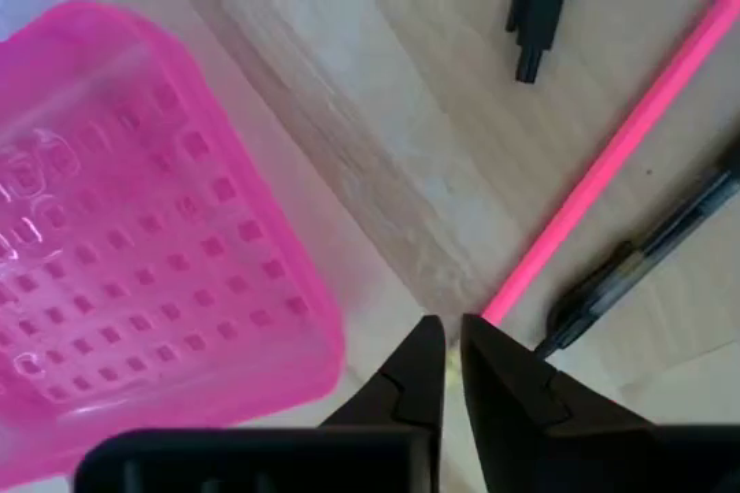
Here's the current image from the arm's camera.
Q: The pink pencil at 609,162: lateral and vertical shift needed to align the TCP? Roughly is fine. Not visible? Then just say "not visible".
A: 52 millimetres right; 35 millimetres up
